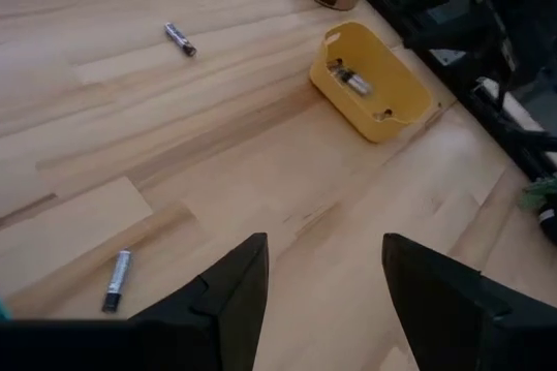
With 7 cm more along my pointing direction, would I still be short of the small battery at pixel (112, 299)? yes
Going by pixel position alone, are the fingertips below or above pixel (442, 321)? above
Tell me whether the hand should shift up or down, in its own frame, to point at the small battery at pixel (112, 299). down
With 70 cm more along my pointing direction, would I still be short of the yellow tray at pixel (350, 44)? no
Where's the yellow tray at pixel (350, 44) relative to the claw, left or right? right
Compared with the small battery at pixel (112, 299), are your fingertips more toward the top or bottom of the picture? top
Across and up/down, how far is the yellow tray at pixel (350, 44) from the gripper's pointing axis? right by 6.6 cm, up by 8.5 cm
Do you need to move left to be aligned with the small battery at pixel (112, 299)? yes
